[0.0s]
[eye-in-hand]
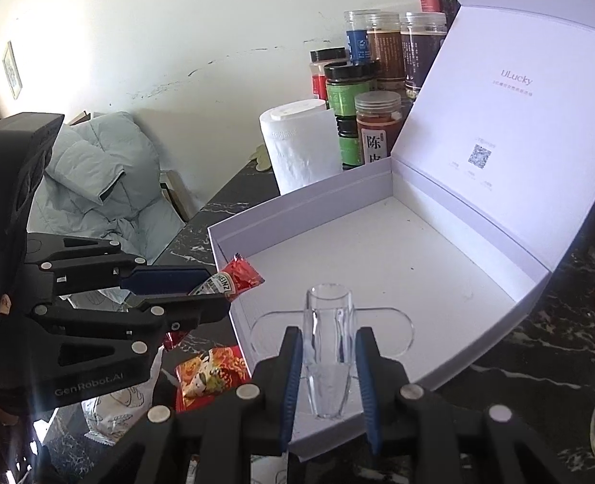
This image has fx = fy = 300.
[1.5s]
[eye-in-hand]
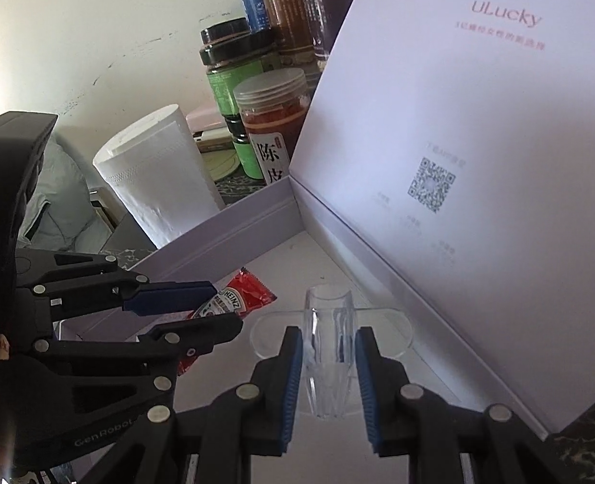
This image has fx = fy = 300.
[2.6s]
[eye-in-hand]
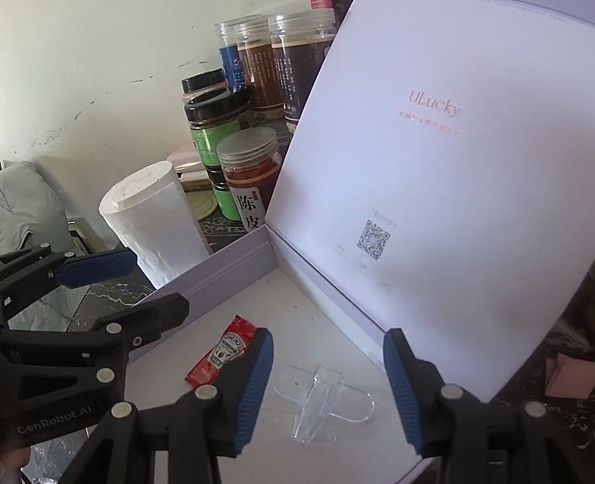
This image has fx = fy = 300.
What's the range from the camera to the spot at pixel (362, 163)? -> Roughly 0.179 metres.
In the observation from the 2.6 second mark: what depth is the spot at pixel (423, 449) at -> Roughly 0.058 metres.
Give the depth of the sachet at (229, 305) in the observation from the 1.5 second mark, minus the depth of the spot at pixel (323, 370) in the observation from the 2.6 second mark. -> -0.041 metres.
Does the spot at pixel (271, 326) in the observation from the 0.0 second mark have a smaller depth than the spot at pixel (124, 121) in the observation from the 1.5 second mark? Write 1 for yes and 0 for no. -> 1
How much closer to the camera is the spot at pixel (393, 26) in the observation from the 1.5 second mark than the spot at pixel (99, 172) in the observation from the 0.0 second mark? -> 0.502 metres.
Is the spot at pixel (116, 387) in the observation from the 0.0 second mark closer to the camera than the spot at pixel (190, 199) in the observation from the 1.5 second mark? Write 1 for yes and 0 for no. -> 1
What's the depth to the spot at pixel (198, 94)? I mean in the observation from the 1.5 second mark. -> Roughly 0.411 metres.
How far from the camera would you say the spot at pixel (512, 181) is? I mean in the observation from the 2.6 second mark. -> Roughly 0.109 metres.
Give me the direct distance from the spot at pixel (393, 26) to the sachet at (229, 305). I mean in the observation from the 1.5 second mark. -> Roughly 0.185 metres.
